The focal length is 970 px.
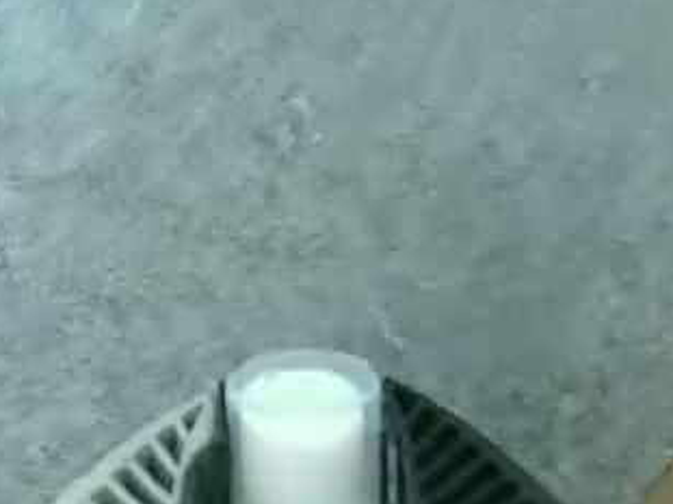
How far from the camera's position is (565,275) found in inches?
12.50

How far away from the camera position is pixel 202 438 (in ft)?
0.391

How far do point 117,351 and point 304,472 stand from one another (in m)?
0.157

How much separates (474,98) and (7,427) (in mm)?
169

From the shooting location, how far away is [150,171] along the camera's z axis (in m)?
0.277

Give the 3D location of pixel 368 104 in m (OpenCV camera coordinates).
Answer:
(0.010, -0.044, 0.298)

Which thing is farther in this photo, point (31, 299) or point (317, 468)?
point (31, 299)

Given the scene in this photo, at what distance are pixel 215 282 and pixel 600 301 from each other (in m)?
0.129

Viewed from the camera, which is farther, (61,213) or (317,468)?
(61,213)

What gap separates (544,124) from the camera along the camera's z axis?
1.059ft

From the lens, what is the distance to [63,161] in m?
0.273

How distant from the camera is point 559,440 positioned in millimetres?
306

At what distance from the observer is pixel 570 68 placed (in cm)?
32.8

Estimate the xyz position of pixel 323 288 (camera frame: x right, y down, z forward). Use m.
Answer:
(-0.004, 0.011, 0.287)

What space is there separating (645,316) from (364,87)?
0.122m

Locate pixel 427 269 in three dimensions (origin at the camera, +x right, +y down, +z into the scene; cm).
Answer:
(2.8, 0.5, 29.7)

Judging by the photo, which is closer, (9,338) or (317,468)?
(317,468)

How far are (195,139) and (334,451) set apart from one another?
0.575ft

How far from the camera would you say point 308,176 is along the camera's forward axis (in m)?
0.290

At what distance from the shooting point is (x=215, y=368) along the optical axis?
27.4 cm

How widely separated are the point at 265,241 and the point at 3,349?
0.077m
